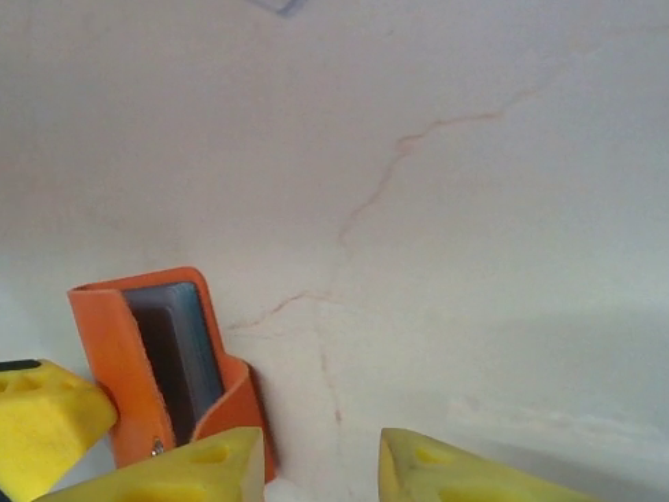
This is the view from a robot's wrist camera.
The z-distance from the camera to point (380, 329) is 13 cm.
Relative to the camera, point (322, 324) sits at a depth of 14 cm.
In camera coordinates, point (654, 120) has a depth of 9 cm.
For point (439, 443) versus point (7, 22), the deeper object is point (7, 22).
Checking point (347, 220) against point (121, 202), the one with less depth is point (347, 220).
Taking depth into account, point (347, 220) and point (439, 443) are 6 cm apart.
